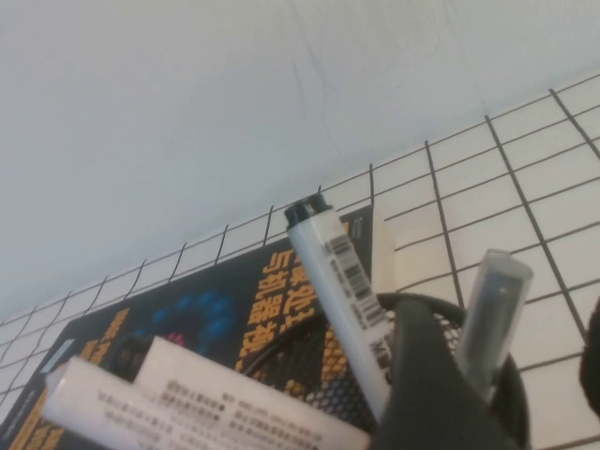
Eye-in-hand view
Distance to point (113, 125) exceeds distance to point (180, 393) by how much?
Just about 35.0 cm.
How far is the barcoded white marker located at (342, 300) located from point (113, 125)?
roughly 39.8 cm
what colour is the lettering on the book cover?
Yellow-orange
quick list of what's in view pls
White markers, a black mesh holder, a dark book, a translucent cylindrical tip, a grid-patterned surface, a pale wall and some blurry dark shapes up close.
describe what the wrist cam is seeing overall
A round black mesh holder stands on a surface with a black grid on white, with a marker upright in it. More white marker-like sticks lie in the foreground, and a dark book with Chinese lettering is behind them. A plain pale wall fills the background, and blurry dark shapes sit close to the camera.
